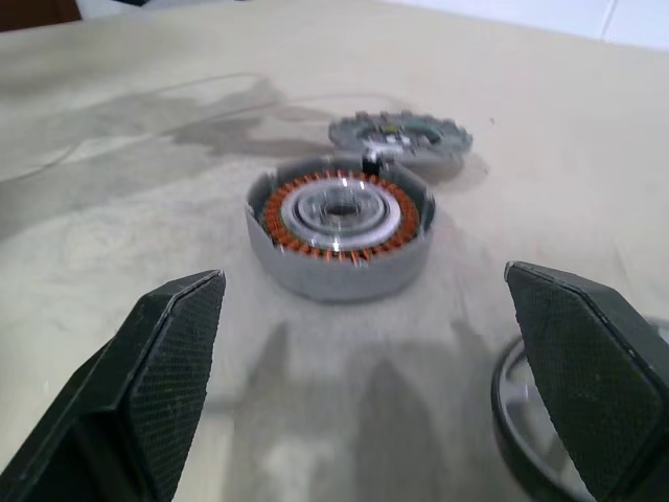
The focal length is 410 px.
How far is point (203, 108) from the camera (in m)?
0.363
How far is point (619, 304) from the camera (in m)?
0.072
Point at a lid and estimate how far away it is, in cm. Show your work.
Pixel: (405, 136)
Edge pixels: (329, 136), (470, 136)
Size in pixels = 470 - 329 = 141 px
Actual size ≈ 9.1 cm
Distance from the camera = focal length · actual size / size in pixels = 410 · 9.1 / 141 = 26.5 cm
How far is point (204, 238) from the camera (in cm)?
22.7
